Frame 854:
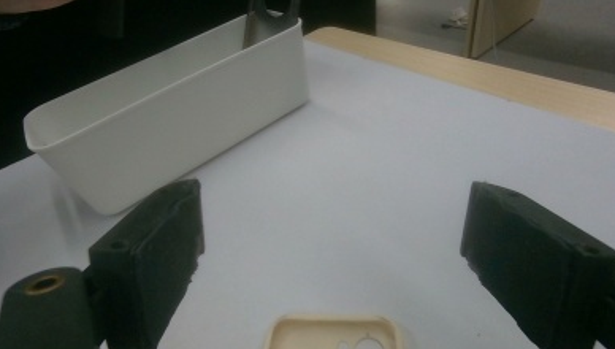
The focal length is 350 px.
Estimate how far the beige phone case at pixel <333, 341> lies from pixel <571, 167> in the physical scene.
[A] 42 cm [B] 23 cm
[B]
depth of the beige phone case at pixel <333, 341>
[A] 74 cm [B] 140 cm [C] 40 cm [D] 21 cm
[D]
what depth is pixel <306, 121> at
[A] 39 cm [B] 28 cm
[A]
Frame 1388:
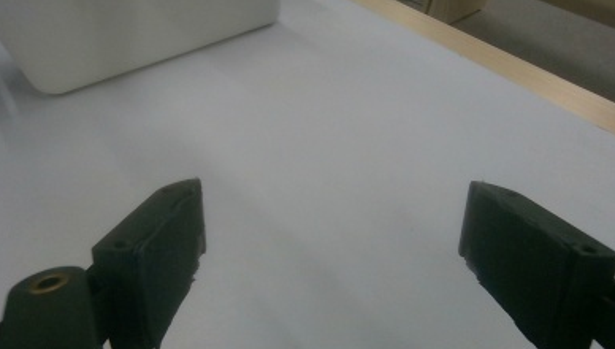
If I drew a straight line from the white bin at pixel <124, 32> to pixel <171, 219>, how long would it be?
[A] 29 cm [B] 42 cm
[A]
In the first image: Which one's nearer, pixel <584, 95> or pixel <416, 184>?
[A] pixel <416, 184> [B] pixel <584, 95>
[A]
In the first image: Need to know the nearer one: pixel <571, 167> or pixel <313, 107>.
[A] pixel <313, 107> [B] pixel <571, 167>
[B]
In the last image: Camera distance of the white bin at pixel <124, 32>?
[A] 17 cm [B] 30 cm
[B]
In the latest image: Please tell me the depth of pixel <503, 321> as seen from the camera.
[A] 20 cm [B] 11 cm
[A]
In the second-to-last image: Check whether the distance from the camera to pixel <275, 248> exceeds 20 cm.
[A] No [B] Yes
[B]
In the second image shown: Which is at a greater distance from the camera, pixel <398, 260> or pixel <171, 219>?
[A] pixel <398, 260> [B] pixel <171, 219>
[A]
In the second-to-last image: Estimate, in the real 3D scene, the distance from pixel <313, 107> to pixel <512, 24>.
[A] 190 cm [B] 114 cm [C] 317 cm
[A]
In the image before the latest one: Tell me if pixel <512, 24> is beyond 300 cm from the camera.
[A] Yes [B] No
[B]
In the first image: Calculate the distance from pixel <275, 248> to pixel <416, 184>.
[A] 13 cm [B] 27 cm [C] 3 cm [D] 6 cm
[A]
